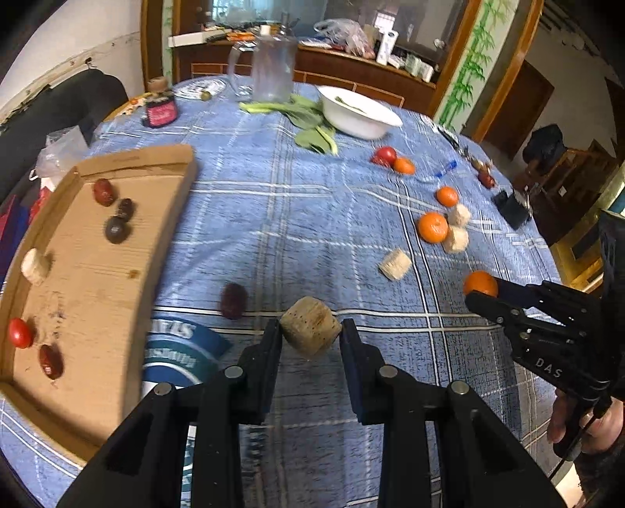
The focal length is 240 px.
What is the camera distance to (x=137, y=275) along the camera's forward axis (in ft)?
0.546

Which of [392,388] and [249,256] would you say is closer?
[392,388]

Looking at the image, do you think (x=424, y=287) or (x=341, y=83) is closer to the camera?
(x=424, y=287)

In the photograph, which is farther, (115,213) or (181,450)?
(115,213)

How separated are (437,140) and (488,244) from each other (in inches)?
12.16

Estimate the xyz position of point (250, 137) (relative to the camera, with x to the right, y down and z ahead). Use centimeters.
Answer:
(-8.6, -17.7, 30.0)

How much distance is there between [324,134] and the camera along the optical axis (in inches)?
12.81

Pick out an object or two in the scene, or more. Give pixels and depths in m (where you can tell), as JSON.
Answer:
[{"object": "tan chunk", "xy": [310, 331], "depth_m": 0.104}, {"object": "cardboard tray", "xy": [97, 281]}]

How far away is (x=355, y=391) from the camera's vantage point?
7.4 centimetres

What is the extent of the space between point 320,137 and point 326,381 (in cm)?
32.4

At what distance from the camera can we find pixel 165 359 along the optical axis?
0.140 meters

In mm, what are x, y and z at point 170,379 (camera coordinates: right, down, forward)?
(-99, 82, 133)

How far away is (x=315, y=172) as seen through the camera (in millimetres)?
279

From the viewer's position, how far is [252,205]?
23.4 centimetres

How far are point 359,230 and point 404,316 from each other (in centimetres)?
9.7

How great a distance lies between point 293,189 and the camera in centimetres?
25.6

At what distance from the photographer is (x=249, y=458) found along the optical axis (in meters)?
0.114

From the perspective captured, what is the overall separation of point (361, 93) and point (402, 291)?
34.81 inches
